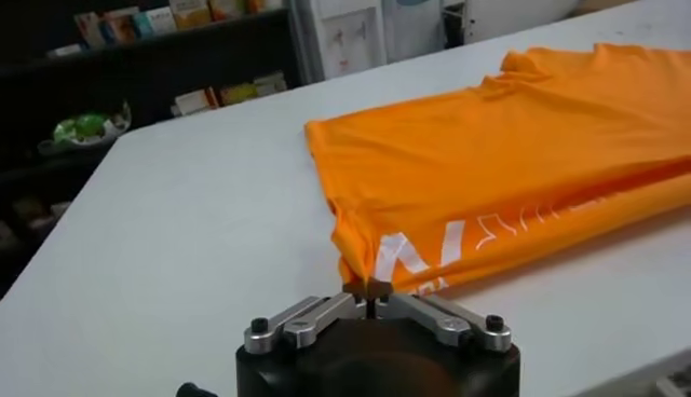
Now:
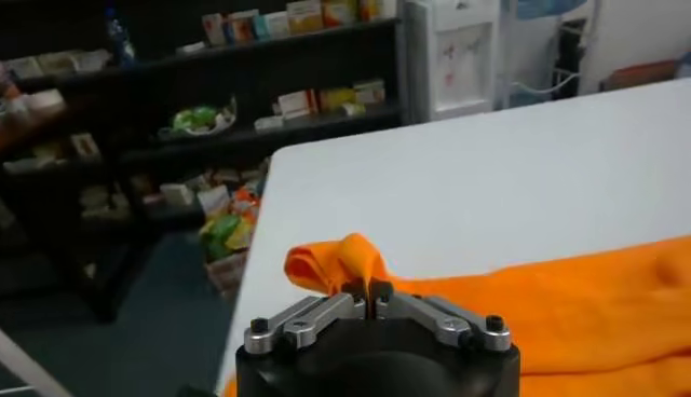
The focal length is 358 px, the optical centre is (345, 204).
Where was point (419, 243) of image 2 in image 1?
[232, 194]
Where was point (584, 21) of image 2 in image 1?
[463, 4]
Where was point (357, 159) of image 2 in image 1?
[202, 131]
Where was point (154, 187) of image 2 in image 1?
[45, 208]
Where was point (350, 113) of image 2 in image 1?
hidden
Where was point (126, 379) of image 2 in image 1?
out of view
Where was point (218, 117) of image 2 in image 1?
[106, 123]
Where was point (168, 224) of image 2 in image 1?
hidden
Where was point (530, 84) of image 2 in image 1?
hidden
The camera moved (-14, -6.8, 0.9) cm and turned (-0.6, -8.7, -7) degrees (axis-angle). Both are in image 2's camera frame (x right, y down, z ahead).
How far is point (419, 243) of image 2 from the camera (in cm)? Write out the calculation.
Same point in image 1: (232, 194)
Lens distortion: small
With the camera's turn undone = (232, 194) rotated by (0.6, 8.7, 7) degrees = (291, 181)
Shift in x = 291 - 419 = -128 px
Pixels from centre = 291 - 345 = -54 px
Depth = (focal length · move right - pixels from centre · move ahead) / shift = (358 · (-14) - (-54) · 0.9) / (-128) = (-5012 - (-48.6)) / (-128) = -4963.4 / (-128) = 38.8 cm
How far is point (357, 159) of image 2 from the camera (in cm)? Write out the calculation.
Same point in image 1: (202, 131)
Lens distortion: small
With the camera's turn undone = (202, 131) rotated by (0.6, 8.7, 7) degrees = (271, 118)
Shift in x = 271 - 357 = -86 px
Pixels from centre = 271 - 345 = -74 px
Depth = (focal length · move right - pixels from centre · move ahead) / shift = (358 · (-14) - (-74) · 0.9) / (-86) = (-5012 - (-66.6)) / (-86) = -4945.4 / (-86) = 57.5 cm
